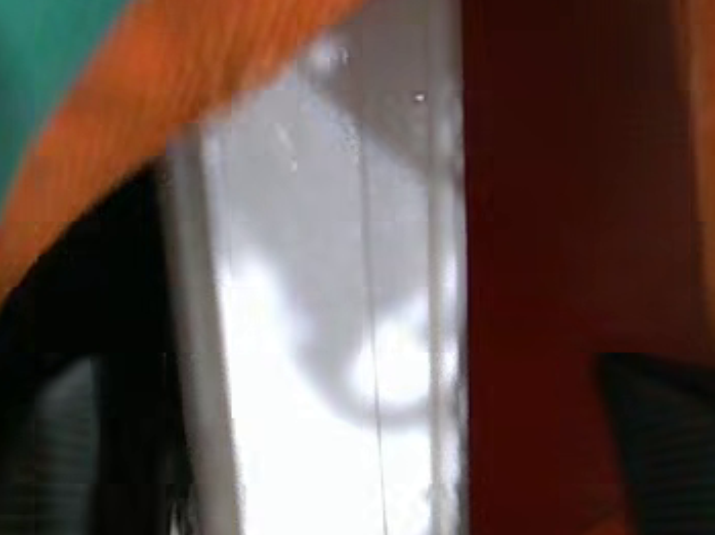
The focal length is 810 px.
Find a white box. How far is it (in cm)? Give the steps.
Location: (326, 339)
Endpoints: (176, 329), (466, 324)
Apparent size = √((466 - 176)² + (329 - 324)²) = 290 px
Physical size ≈ 3.1 cm
Depth = focal length × physical size / apparent size = 810 × 3.1 / 290 = 8.7 cm
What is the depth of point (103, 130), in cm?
6.8
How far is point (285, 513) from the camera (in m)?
0.088
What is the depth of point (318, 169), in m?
0.077
